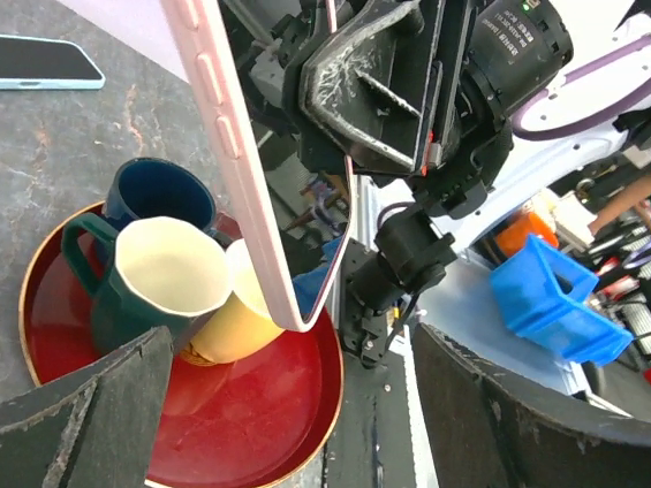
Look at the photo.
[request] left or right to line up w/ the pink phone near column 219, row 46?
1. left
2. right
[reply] 1
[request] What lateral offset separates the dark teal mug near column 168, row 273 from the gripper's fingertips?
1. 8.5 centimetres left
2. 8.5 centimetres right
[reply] 1
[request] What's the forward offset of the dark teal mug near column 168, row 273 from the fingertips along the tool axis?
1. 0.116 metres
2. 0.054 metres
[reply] 1
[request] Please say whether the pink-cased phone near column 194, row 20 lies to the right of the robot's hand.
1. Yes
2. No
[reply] 2
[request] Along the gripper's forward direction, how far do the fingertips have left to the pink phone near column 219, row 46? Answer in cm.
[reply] 1.4 centimetres
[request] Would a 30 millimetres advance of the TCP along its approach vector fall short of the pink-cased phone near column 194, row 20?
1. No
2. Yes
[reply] 1
